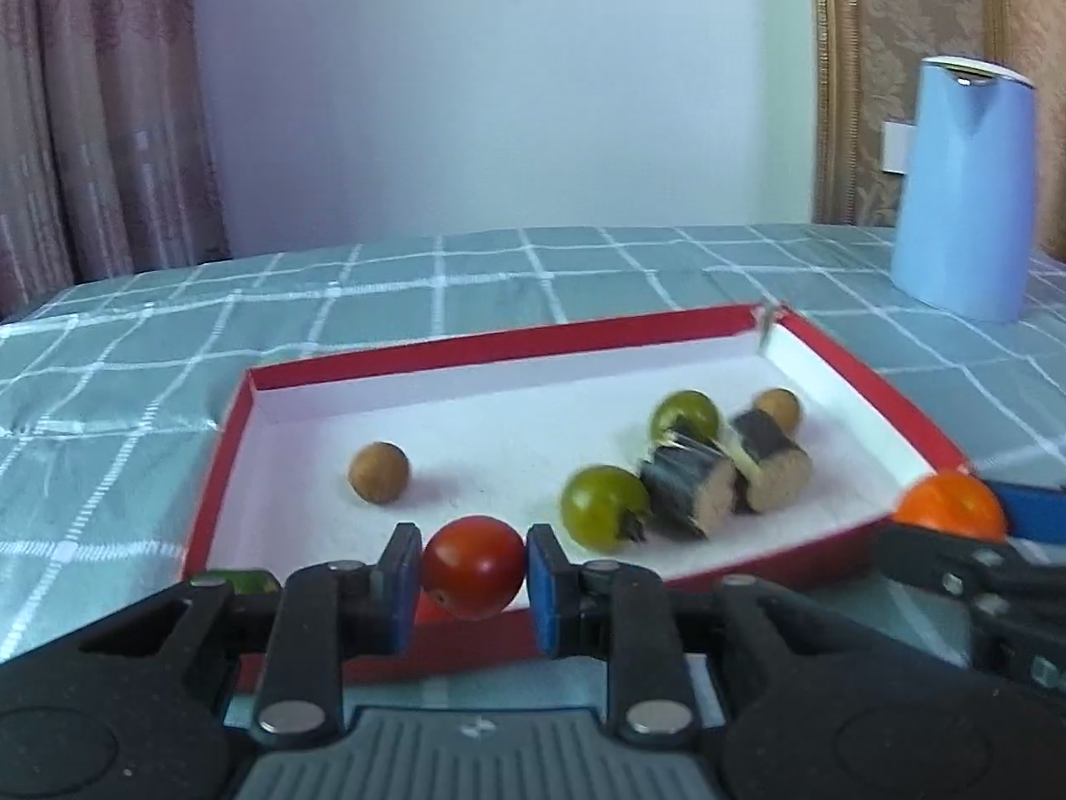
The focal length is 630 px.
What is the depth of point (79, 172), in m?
0.852
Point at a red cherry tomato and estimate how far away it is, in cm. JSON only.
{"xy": [475, 565], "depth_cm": 14.0}
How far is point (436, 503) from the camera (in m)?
0.268
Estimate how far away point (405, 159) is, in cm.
117.1
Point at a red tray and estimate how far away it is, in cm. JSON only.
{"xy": [494, 349], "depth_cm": 34.6}
